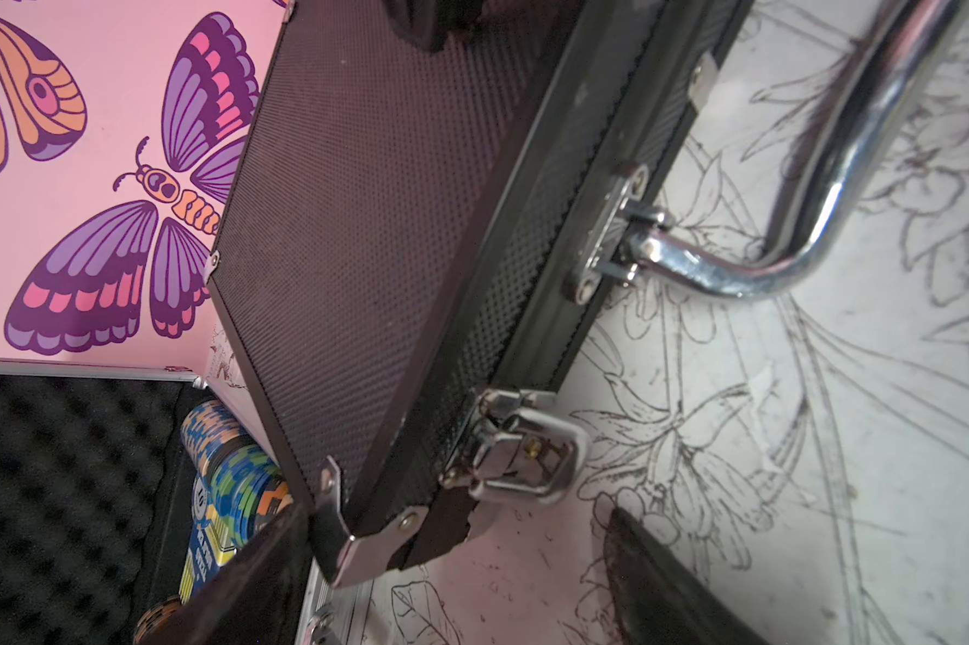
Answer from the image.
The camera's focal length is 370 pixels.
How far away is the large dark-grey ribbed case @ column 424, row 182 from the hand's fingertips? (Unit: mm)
Estimated at 82mm.

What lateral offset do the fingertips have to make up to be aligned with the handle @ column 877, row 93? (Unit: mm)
94mm to the right, roughly.

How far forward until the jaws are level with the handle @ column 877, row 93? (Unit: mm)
Looks like 32mm.

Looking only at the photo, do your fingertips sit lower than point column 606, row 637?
No.

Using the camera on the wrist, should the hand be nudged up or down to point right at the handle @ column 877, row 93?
Should be up.

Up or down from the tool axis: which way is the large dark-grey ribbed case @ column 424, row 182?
Go up.

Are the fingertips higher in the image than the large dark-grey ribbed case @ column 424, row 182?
No.

